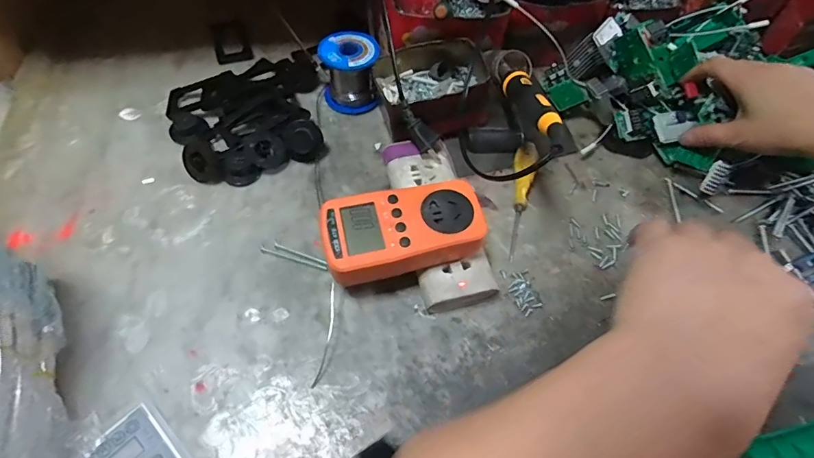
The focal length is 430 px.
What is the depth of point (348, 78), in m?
0.441
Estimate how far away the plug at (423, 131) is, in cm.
41.0
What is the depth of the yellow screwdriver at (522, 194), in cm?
42.0
